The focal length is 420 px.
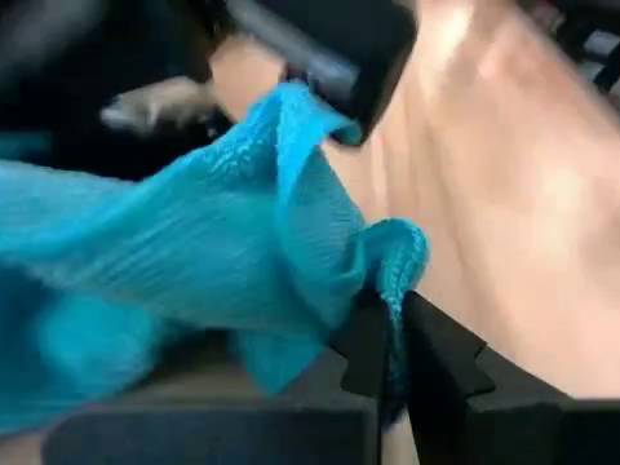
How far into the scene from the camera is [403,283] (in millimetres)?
97

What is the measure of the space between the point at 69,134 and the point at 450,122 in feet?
0.801

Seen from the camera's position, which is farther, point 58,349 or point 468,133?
point 468,133

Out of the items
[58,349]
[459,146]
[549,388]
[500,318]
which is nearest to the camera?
[549,388]

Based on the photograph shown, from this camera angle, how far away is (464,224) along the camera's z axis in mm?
214

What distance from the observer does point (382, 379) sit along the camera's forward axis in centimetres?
6.4

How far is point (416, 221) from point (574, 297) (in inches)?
3.36

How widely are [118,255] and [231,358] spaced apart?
0.051 meters

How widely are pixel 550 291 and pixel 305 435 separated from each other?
0.636 feet

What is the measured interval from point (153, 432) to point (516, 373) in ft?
0.169

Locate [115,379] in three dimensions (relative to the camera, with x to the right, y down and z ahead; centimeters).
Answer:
(-5.4, 4.1, 12.2)

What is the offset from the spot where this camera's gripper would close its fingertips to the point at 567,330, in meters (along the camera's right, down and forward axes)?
(0.092, 0.023, 0.065)

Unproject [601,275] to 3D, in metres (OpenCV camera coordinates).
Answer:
(0.156, 0.023, 0.208)

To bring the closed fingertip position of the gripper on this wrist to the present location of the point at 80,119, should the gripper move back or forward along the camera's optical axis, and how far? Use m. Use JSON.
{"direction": "forward", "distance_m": 0.040}

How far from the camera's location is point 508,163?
277 millimetres

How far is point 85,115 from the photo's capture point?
0.481ft

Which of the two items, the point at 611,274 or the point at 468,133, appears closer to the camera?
the point at 611,274

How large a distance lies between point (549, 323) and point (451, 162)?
0.398 feet

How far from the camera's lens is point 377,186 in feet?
0.716

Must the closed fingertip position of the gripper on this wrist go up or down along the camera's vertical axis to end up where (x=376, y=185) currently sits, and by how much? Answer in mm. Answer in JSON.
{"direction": "up", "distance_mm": 45}

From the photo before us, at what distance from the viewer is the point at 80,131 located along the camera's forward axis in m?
0.149

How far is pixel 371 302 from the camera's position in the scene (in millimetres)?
98

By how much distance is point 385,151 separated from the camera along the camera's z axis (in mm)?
247

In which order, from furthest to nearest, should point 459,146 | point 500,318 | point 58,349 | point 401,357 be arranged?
1. point 459,146
2. point 500,318
3. point 58,349
4. point 401,357

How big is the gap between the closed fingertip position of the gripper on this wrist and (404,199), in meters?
0.118

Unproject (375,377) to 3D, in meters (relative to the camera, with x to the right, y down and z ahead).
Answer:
(0.010, 0.022, 0.061)
